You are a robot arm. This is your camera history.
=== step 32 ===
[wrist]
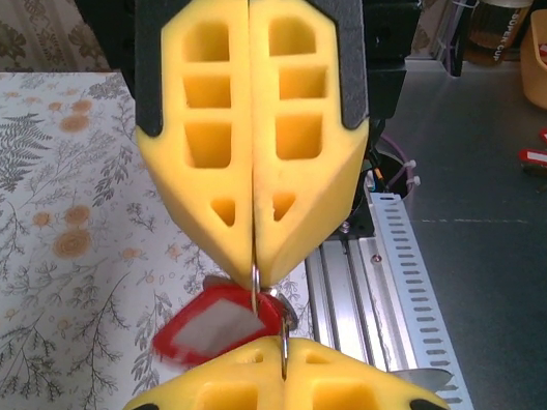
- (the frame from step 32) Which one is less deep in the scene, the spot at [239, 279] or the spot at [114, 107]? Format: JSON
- {"result": "spot at [239, 279]"}
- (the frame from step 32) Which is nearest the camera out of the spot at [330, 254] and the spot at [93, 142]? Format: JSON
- {"result": "spot at [330, 254]"}
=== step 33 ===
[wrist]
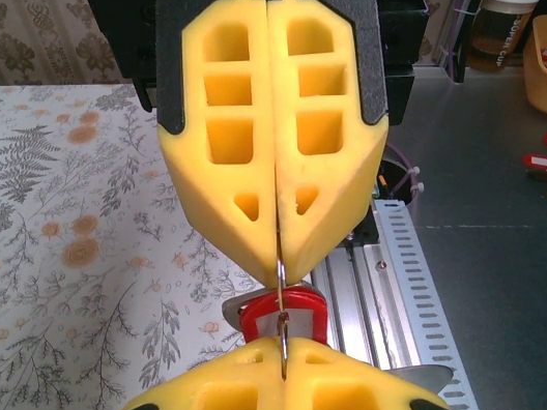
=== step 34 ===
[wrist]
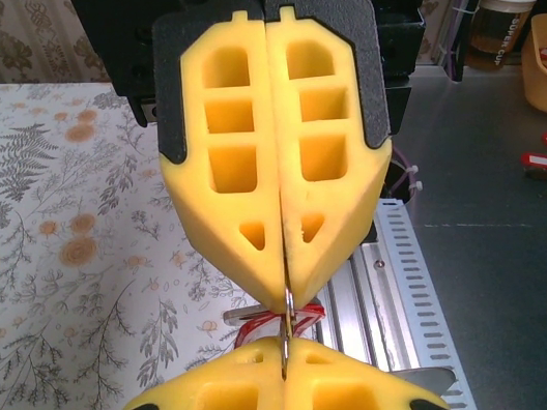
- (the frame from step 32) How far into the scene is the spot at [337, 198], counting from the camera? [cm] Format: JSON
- {"result_cm": 9.2}
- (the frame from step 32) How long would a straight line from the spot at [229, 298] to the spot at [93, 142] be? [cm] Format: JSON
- {"result_cm": 52.2}
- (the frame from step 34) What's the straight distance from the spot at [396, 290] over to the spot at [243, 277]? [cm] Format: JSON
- {"result_cm": 37.3}
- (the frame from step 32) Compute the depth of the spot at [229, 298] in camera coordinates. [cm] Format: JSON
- {"result_cm": 10.2}
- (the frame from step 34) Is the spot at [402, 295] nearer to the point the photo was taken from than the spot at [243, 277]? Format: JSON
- {"result": false}
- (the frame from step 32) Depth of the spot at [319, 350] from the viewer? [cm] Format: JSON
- {"result_cm": 8.1}
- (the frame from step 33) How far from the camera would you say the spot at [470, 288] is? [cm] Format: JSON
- {"result_cm": 43.0}
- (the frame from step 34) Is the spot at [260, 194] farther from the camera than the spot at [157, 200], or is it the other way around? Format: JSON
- {"result": "spot at [157, 200]"}
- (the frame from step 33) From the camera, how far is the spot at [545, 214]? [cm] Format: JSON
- {"result_cm": 50.0}
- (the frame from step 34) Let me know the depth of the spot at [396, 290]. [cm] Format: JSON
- {"result_cm": 42.6}
